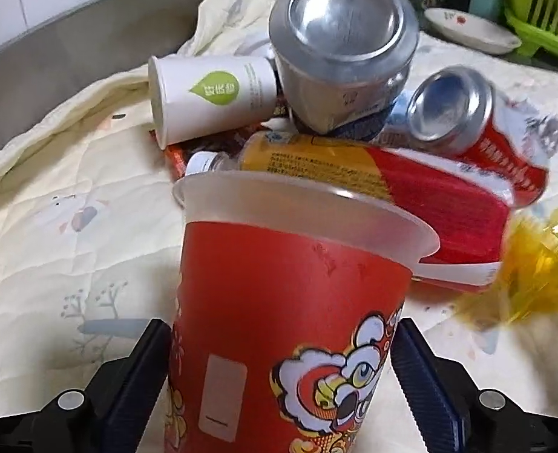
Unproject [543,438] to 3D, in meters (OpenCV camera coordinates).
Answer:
(0.061, 0.049, 0.060)

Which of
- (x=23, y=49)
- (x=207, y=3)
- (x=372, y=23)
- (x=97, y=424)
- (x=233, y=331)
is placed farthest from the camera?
(x=207, y=3)

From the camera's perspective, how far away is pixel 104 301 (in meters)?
0.197

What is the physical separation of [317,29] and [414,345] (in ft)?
0.405

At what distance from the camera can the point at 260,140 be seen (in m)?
0.195

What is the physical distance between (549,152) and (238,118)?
0.257m

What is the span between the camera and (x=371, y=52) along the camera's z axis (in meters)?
0.138

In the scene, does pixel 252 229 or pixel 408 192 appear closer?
pixel 252 229

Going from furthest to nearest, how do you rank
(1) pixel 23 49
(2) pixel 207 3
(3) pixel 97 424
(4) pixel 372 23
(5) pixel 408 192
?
(2) pixel 207 3
(1) pixel 23 49
(5) pixel 408 192
(4) pixel 372 23
(3) pixel 97 424

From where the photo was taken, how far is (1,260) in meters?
0.214

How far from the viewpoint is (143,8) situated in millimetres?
348

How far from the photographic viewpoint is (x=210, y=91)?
0.754 feet

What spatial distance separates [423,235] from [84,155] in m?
0.294

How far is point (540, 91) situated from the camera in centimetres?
39.5

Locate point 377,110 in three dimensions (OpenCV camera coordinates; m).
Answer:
(0.053, -0.062, 0.189)

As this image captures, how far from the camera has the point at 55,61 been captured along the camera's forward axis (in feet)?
0.907

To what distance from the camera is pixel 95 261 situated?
0.216 m

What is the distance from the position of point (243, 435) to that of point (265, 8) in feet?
1.927

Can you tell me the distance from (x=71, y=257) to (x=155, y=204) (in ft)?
0.229

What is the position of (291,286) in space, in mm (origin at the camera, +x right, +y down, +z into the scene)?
(3, 14, 86)

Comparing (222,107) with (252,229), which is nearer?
(252,229)

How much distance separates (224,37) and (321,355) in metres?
0.477

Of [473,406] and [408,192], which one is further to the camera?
[408,192]
